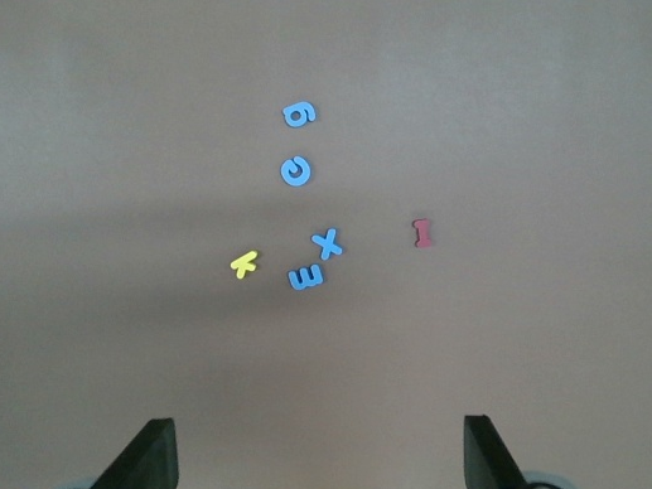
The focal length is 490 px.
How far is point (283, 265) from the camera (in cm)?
56.9
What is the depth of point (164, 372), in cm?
59.7
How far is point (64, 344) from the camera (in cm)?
59.1
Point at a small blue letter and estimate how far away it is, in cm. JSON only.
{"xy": [298, 112], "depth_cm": 53.4}
